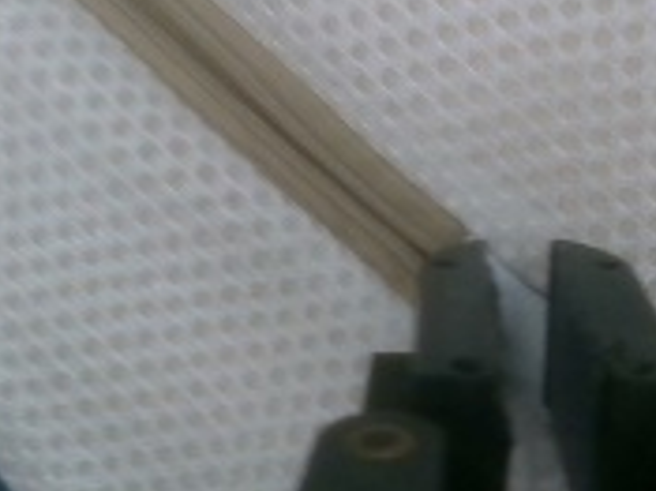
Query: Estimate the true distance between point <477, 61> and point <534, 219>.
Result: roughly 26 mm
Query: What's the z-distance of point <166, 391> from the camera?
Result: roughly 99 mm
Query: What is the true 3D distance from point <166, 391> to point <226, 24>?
Result: roughly 52 mm
Query: If you stretched a string from point <114, 324> straight to point <178, 279>, how long would it be?
Result: roughly 9 mm
Query: I want to know how far point <226, 24> is from the camera.
Result: roughly 118 mm
Query: Estimate the distance between the camera and point <534, 219>.
Result: roughly 91 mm
